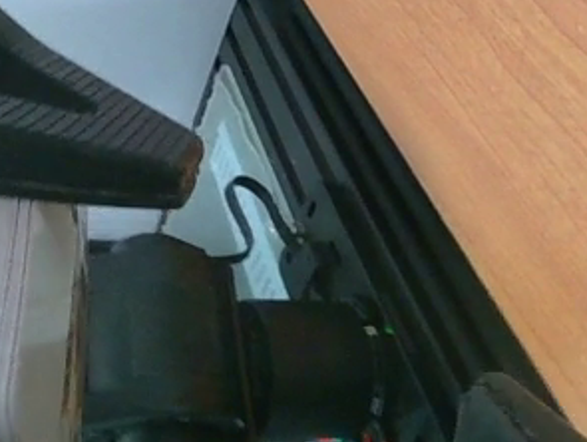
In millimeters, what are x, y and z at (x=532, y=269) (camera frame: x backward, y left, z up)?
(-289, -84, -17)

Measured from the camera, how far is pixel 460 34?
0.328 meters

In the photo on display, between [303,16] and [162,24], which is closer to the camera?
[303,16]

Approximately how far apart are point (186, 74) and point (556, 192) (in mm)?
380

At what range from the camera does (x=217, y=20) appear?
574 mm

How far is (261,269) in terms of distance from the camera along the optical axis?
492 mm

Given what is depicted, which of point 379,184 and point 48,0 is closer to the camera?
point 379,184

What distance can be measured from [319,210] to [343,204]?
17 millimetres

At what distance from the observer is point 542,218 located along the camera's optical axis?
0.286 metres

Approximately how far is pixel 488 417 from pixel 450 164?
259mm

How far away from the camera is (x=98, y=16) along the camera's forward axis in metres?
0.542

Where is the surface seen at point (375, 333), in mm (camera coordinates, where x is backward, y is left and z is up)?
(-360, -36, -49)

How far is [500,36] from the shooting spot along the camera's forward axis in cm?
30.7

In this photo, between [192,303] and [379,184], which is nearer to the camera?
[192,303]

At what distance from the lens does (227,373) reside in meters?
0.304

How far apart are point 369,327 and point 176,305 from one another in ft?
0.328

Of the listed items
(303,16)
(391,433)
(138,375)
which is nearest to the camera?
(138,375)

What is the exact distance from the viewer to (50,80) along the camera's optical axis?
4.15 inches

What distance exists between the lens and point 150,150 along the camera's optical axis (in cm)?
9.8

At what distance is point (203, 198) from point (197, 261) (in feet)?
0.913

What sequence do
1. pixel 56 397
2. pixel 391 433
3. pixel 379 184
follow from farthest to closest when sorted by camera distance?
pixel 379 184 > pixel 391 433 > pixel 56 397

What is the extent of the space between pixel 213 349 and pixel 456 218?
0.111 metres

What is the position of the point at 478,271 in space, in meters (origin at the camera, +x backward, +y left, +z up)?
(-0.315, -0.071, -0.019)
